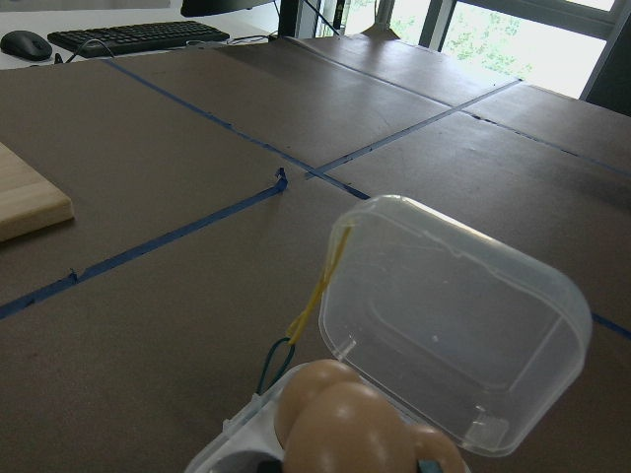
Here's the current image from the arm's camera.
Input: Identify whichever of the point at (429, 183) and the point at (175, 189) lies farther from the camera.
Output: The point at (429, 183).
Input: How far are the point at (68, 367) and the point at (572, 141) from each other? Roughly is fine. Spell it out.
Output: Seventy-nine centimetres.
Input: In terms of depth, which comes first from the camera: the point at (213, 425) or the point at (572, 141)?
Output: The point at (213, 425).
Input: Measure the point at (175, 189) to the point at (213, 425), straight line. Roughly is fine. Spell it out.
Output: Twenty-four centimetres.
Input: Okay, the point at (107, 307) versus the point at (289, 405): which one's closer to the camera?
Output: The point at (289, 405).
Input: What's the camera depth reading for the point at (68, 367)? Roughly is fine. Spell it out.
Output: Twenty-five centimetres.
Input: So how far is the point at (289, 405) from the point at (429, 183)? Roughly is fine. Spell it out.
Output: Thirty-nine centimetres.
